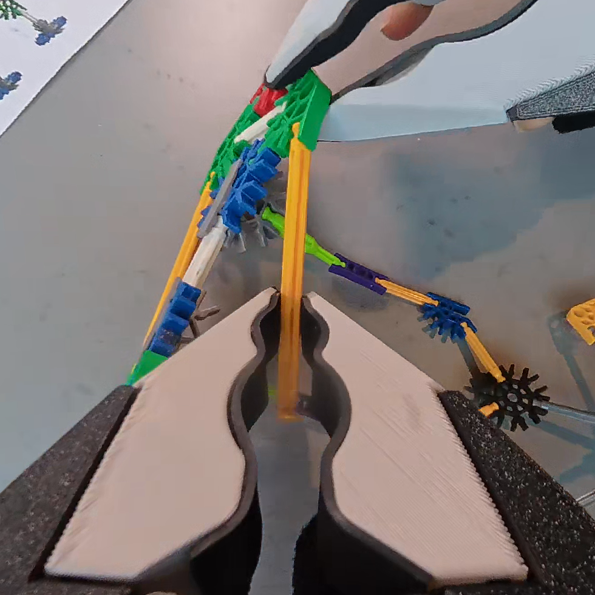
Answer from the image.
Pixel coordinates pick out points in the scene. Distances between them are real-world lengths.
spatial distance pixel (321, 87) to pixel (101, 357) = 11.7 cm
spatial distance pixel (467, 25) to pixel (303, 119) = 12.9 cm
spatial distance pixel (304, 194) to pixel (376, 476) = 9.2 cm
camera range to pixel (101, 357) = 17.5 cm
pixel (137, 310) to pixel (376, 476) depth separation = 10.6 cm
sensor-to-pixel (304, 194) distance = 14.6 cm
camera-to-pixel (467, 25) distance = 22.9 cm
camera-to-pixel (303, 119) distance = 14.7 cm
